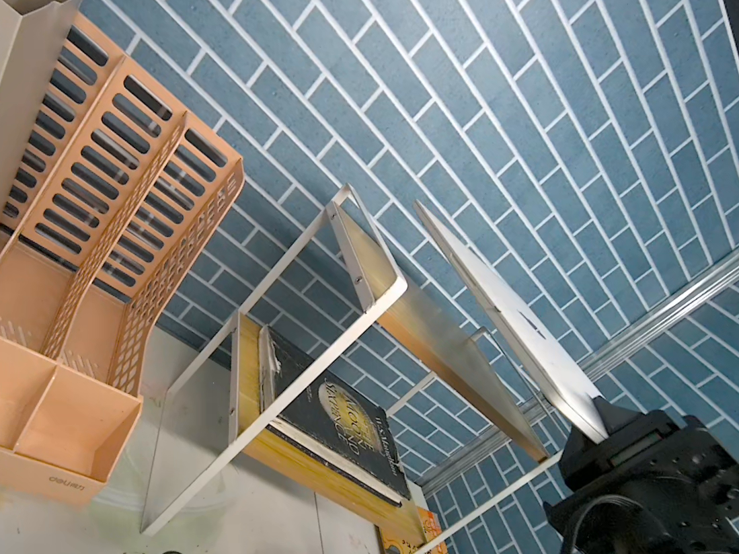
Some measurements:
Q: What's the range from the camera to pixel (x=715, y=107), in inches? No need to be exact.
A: 31 in.
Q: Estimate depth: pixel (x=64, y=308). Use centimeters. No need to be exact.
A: 49 cm.
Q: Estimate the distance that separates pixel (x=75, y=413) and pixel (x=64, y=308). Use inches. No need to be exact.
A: 6 in.
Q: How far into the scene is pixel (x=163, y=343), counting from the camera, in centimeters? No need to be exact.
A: 64 cm.
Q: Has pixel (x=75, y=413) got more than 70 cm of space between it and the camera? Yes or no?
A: No.
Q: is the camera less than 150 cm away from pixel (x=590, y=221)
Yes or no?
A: Yes.
